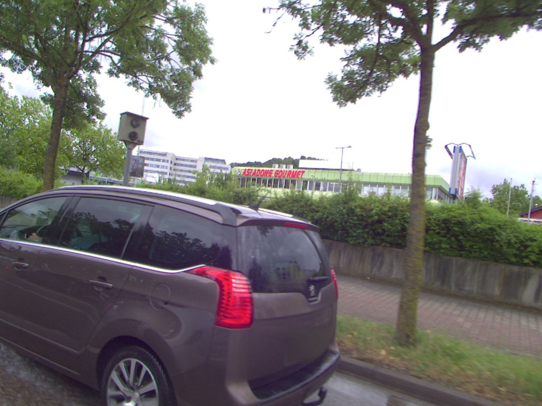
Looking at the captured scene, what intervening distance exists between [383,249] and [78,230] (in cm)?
919

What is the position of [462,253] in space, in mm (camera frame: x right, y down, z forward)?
(4756, 1227, 9886)

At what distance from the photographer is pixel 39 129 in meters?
45.7

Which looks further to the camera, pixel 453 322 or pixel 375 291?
pixel 375 291

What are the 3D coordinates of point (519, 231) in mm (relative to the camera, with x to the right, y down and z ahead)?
(5834, 653, 9347)

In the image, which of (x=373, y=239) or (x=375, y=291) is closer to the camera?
(x=375, y=291)

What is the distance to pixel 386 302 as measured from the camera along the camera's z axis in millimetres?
8051

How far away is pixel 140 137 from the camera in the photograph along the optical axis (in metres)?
8.21

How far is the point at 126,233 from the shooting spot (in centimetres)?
320

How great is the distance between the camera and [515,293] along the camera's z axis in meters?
9.22

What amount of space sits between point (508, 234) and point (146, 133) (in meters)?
8.40

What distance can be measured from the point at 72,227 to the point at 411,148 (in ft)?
13.2

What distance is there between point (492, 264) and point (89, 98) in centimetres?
1161

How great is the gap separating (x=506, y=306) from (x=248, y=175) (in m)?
61.0

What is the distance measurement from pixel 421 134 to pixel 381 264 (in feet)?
21.2

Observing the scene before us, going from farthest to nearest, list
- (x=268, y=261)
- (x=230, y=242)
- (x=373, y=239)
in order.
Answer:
(x=373, y=239) → (x=230, y=242) → (x=268, y=261)

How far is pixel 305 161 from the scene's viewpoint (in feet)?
212

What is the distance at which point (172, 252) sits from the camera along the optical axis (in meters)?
2.52

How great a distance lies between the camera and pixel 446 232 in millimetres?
10161

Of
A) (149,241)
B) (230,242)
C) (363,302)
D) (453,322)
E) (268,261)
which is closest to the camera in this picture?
(268,261)

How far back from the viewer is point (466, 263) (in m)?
9.84

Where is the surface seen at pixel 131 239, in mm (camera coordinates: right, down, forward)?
(-1114, 283, 3174)

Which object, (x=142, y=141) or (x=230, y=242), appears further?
(x=142, y=141)
